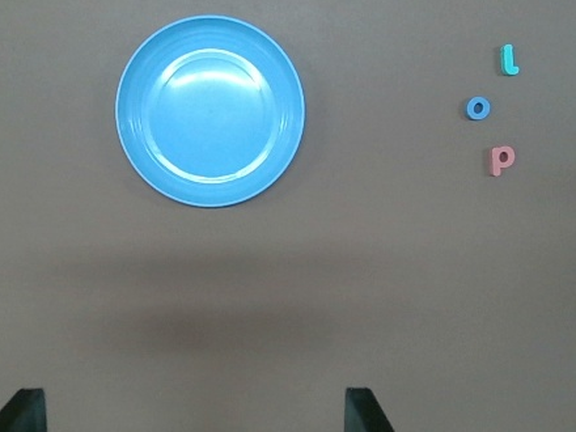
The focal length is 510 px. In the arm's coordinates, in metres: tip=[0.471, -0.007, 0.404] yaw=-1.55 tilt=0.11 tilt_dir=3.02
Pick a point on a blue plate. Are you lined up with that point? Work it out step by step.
Blue plate: pixel (208, 109)
Going straight down, the gripper lands at: (225, 195)
Offset right in the picture ≈ -0.016 m
Offset up in the picture ≈ 0.091 m
Picture right, in the arm's axes = (cos(yaw), sin(yaw)) = (cos(-1.55), sin(-1.55)) = (0.021, -1.000)
Picture up, in the arm's axes = (-sin(yaw), cos(yaw)) = (1.000, 0.021)
Move = offset right * picture right + offset up * picture up = -0.016 * (0.021, -1.000) + 0.091 * (1.000, 0.021) = (0.091, 0.018) m
Goal = tip + move = (0.471, -0.007) + (0.091, 0.018) = (0.562, 0.011) m
Length of the move = sqrt(0.091^2 + 0.018^2) = 0.093 m
Lined up (within 0.02 m)? 0.093 >= 0.02, so no
